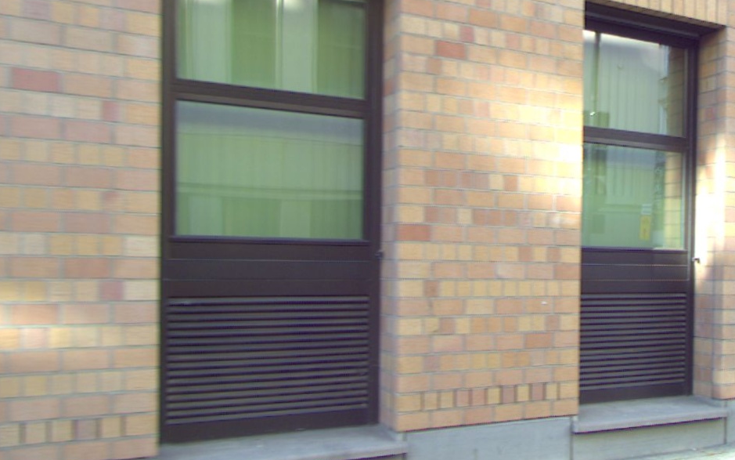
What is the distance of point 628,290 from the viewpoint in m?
6.35

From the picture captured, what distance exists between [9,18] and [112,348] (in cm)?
180

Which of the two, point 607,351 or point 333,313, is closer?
point 333,313

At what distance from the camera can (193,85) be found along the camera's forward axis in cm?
519

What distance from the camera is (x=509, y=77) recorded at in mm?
5638

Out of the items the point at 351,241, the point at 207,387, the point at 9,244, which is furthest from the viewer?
the point at 351,241

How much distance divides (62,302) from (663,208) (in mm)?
5010

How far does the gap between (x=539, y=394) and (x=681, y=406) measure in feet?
4.64

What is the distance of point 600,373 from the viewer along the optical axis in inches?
247

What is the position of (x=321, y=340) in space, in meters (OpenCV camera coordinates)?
(-0.30, 0.74, 5.49)

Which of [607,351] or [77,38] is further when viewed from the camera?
[607,351]

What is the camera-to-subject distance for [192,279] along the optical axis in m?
5.24

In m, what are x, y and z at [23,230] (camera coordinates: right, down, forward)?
(-1.82, 0.01, 4.58)

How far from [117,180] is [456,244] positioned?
2.17 meters

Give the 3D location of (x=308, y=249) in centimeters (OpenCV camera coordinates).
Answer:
(-38, 13, 544)

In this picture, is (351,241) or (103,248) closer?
(103,248)

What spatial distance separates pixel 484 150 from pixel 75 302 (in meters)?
2.76

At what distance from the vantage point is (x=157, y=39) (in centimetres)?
518

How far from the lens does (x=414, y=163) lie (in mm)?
5351

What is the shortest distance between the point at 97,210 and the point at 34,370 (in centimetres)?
91

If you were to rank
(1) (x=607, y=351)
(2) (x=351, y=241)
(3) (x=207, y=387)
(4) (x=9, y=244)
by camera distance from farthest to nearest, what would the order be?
(1) (x=607, y=351) → (2) (x=351, y=241) → (3) (x=207, y=387) → (4) (x=9, y=244)

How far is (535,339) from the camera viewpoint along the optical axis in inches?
222

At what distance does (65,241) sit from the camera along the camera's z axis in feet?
15.3
